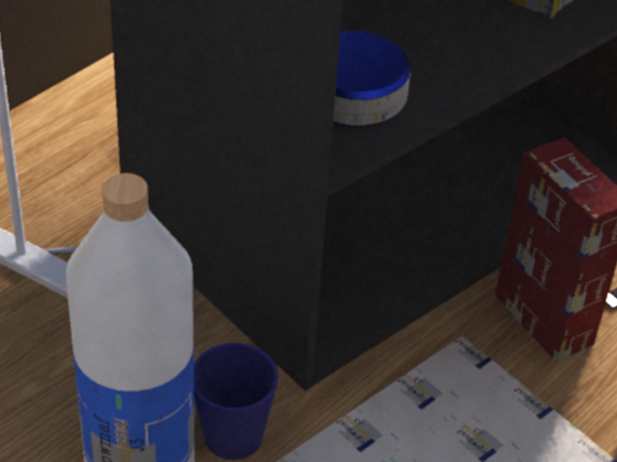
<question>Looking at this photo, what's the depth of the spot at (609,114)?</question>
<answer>The depth at the spot at (609,114) is 1.44 metres.</answer>
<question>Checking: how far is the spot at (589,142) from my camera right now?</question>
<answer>The estimated depth of the spot at (589,142) from the camera is 1.47 metres.</answer>
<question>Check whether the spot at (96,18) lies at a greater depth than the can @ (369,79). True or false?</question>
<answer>true</answer>
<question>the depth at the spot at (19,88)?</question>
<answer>From the viewpoint of this photo, the spot at (19,88) is 1.47 metres away.</answer>
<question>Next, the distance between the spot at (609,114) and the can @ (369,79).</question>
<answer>The Euclidean distance from the spot at (609,114) to the can @ (369,79) measures 0.41 metres.</answer>
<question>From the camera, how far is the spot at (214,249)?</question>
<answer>Judging by eye, the spot at (214,249) is 1.24 metres from the camera.</answer>
